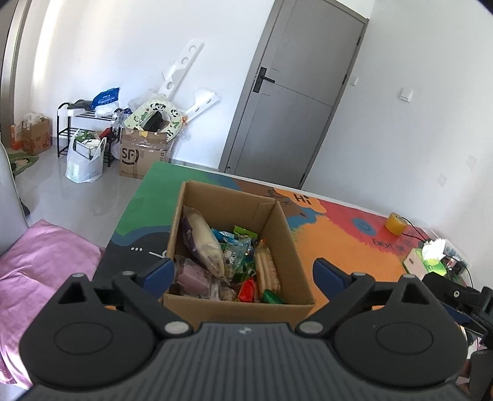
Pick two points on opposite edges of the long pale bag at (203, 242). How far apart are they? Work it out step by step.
True span: about 3.7 cm
Endpoints: (190, 251), (215, 236)
Span in the image = sqrt((215 - 190)^2 + (251 - 236)^2) = 29 px
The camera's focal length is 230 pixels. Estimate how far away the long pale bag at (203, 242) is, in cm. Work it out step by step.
Depth = focal length * true span / span in the image = 230 * 3.7 / 29 = 29.3 cm
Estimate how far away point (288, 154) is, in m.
2.108
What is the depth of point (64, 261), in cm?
48.3
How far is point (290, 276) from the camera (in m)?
0.273
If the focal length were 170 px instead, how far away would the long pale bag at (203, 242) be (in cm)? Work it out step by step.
Depth = focal length * true span / span in the image = 170 * 3.7 / 29 = 21.7 cm
